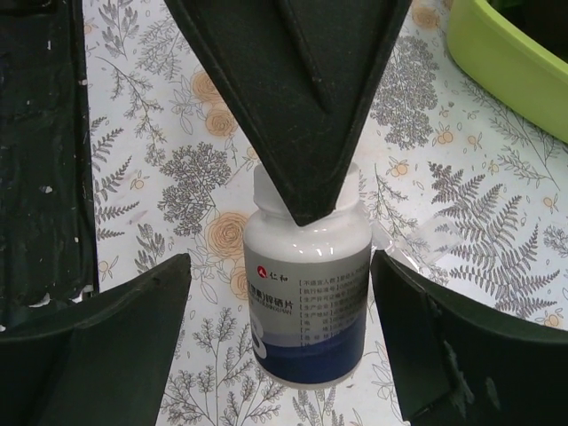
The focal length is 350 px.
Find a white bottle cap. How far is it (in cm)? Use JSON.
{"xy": [269, 200], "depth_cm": 11.5}
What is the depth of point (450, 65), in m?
0.35
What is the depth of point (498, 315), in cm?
8.3
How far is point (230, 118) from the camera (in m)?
0.32
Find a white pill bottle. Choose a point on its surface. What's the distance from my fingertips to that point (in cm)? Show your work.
Where the fingertips would meet: at (281, 261), depth ≈ 14.9 cm
White pill bottle: at (306, 271), depth ≈ 11.3 cm
Ahead = object depth − fingertip depth = 11.3 − 14.9 = -3.6 cm
Right of the fingertips ≈ 0.9 cm
Down from the fingertips ≈ -0.2 cm
Total distance = √(ahead² + right² + down²) = √((-3.6)² + 0.9² + (-0.2)²) = 3.7 cm
